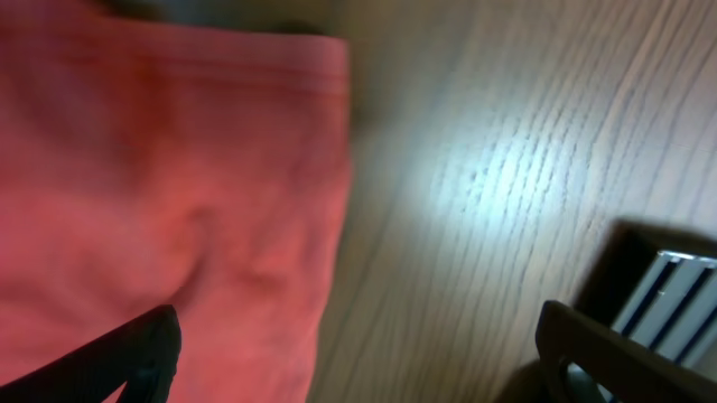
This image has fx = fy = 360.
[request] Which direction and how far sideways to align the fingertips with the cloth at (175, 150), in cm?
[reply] left by 7.5 centimetres
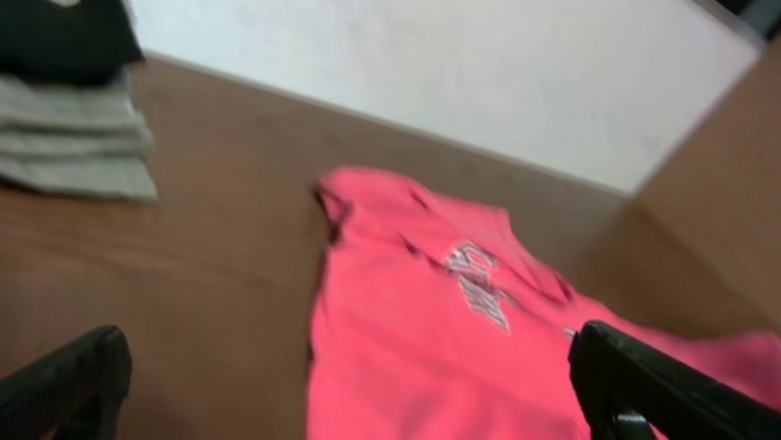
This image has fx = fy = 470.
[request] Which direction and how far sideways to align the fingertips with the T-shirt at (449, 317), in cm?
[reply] right by 8.4 centimetres
